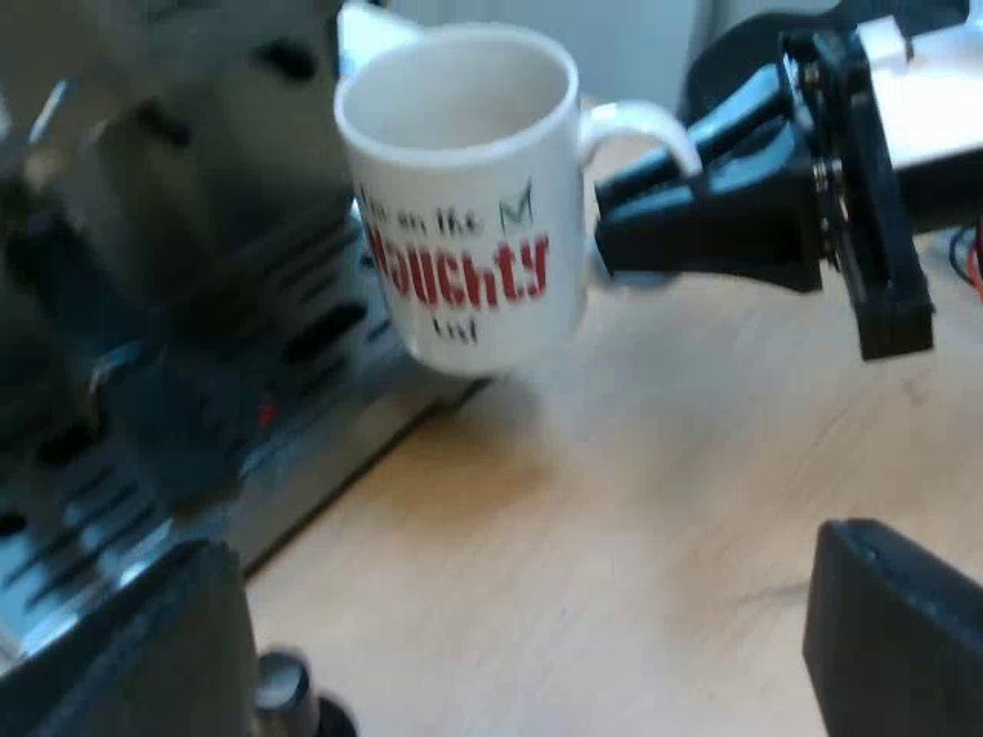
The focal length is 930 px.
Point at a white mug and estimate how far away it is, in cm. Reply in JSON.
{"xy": [463, 200], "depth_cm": 28.6}
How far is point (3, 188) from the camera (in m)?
0.29
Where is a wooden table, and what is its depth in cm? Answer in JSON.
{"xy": [615, 524], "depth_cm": 46.3}
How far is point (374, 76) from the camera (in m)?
0.32
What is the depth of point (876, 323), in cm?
25.5
